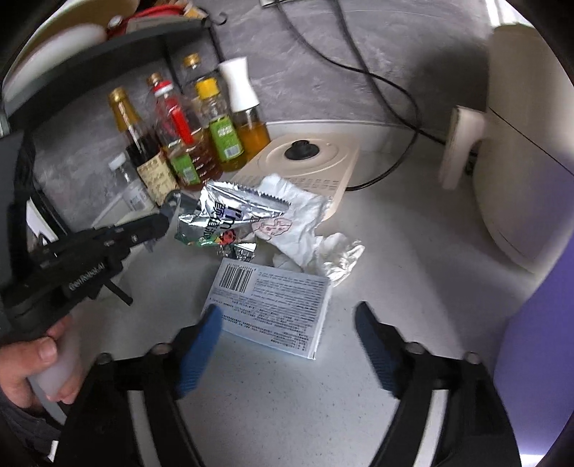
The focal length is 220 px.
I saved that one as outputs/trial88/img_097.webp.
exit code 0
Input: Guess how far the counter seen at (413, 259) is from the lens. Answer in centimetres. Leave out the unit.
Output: 19.5
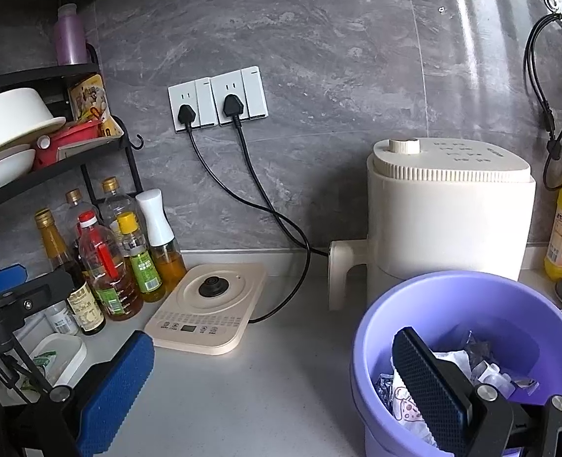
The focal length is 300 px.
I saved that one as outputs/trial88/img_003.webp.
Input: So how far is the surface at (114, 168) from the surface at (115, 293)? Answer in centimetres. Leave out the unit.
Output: 26.9
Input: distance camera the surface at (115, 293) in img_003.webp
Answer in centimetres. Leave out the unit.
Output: 49.0
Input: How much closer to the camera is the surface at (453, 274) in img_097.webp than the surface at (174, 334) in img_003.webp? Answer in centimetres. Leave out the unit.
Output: 25.9
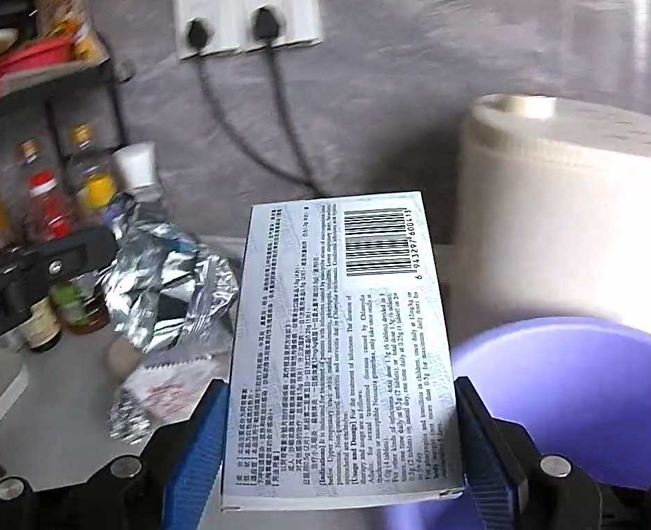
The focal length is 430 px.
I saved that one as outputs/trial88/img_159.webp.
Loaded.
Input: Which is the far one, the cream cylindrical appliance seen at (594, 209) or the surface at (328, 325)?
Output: cream cylindrical appliance seen at (594, 209)
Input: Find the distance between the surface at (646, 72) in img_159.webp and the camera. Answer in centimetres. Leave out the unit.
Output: 31.1
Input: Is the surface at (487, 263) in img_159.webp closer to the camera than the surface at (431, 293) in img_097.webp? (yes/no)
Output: no
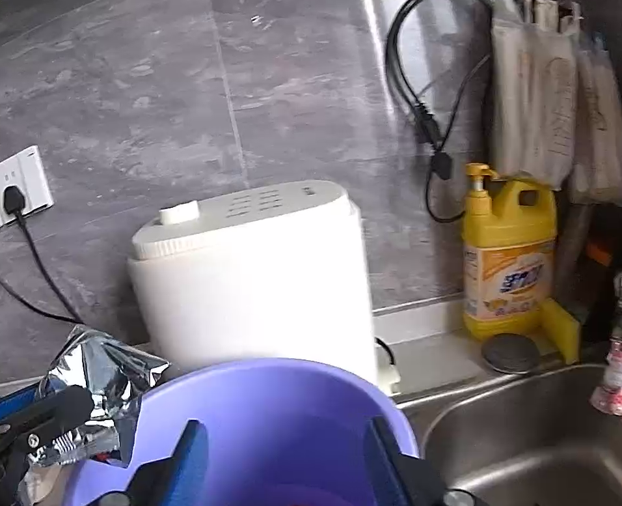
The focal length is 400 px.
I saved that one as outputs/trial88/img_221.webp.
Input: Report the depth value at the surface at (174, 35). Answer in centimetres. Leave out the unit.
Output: 42.5
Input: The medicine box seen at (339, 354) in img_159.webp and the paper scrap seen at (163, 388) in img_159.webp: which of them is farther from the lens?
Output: paper scrap
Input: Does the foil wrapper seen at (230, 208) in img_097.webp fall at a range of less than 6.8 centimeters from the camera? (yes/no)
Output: no
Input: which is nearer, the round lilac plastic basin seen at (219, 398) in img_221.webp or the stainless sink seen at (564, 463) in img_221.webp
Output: round lilac plastic basin
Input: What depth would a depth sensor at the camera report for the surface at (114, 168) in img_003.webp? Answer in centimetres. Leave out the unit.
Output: 57.4
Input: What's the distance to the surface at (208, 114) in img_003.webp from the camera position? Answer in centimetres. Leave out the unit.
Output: 48.6
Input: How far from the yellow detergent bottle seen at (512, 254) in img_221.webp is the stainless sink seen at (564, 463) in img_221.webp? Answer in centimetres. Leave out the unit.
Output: 31.8
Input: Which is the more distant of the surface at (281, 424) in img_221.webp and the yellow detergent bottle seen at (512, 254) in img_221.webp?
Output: yellow detergent bottle seen at (512, 254) in img_221.webp
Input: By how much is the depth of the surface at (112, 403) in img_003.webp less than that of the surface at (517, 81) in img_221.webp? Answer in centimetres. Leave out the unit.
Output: 36.5
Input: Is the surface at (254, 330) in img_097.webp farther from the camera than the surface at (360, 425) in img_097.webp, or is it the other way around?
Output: surface at (254, 330) in img_097.webp
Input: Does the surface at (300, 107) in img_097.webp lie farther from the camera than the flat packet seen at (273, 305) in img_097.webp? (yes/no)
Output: yes
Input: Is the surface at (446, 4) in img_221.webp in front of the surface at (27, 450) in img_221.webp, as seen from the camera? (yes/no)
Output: no
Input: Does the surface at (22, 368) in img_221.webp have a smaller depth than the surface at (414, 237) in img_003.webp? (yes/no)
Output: no
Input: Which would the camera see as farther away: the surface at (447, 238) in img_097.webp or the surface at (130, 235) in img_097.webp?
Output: surface at (447, 238) in img_097.webp
